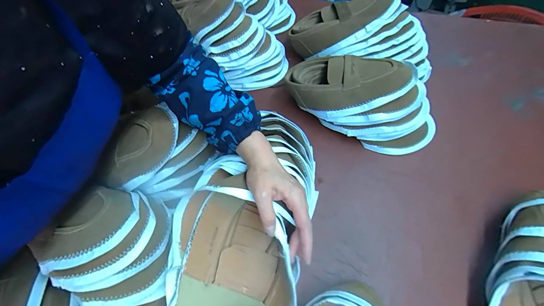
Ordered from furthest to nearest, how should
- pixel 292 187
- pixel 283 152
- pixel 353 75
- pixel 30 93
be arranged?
pixel 353 75 → pixel 283 152 → pixel 292 187 → pixel 30 93

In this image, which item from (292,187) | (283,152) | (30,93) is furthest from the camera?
(283,152)

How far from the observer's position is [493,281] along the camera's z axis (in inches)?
14.95

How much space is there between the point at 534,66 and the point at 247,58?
2.460ft

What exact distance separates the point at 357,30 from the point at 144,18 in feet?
1.537

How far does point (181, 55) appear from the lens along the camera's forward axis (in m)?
0.370

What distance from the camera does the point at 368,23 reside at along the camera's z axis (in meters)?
0.577

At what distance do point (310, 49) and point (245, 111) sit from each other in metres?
0.359

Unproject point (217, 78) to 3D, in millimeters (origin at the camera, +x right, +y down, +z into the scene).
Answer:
(-87, -119, 395)

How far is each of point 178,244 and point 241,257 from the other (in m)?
0.100

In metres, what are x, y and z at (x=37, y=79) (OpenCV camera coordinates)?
(-0.179, -0.056, 0.189)

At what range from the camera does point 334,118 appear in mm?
535

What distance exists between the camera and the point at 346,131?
1.809 feet

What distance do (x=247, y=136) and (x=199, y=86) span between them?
108 mm

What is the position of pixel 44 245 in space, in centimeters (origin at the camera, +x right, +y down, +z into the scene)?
(-33.7, 13.8, 36.8)

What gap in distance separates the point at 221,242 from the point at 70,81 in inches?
11.37

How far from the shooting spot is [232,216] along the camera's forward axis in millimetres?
423

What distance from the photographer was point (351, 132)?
0.549m

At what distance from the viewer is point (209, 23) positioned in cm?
56.9

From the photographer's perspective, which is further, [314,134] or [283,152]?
[314,134]

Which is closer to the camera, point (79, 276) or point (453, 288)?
point (79, 276)

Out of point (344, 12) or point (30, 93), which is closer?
point (30, 93)

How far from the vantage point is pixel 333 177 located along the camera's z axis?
55.0 centimetres
